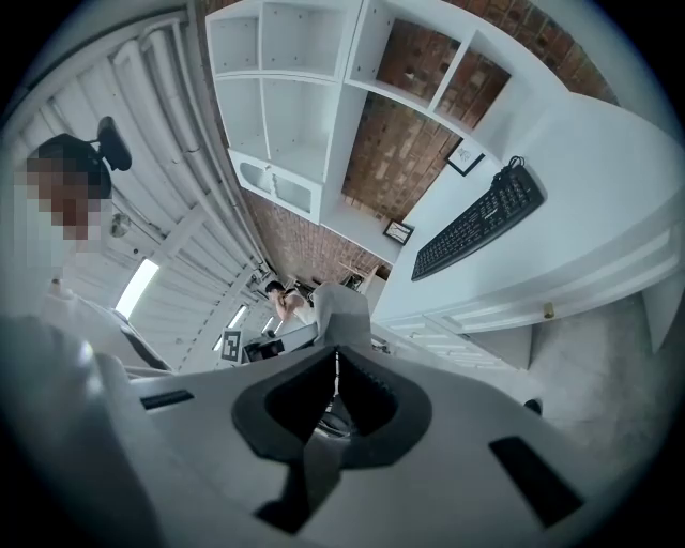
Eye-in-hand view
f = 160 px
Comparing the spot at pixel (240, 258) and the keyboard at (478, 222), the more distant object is the spot at pixel (240, 258).
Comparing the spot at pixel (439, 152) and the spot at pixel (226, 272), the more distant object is the spot at pixel (226, 272).
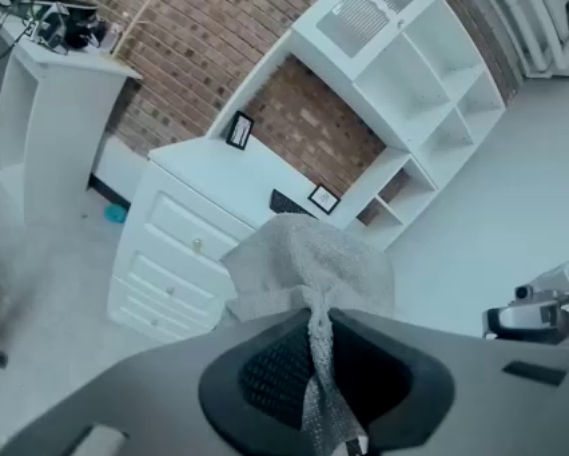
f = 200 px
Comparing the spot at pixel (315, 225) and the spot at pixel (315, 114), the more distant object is the spot at pixel (315, 114).
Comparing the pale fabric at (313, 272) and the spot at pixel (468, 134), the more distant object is the spot at pixel (468, 134).
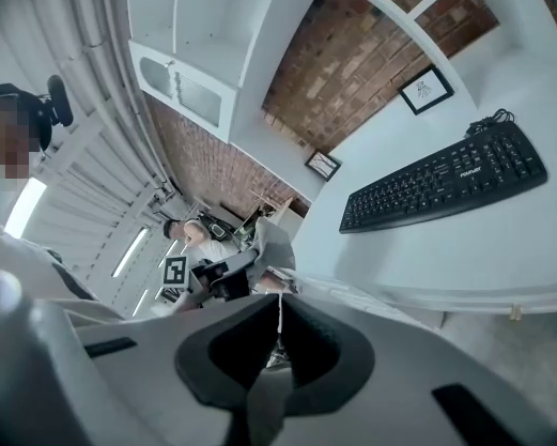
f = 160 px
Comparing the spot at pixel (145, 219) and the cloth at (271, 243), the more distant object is the spot at pixel (145, 219).
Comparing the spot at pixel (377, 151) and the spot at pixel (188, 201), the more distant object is the spot at pixel (188, 201).
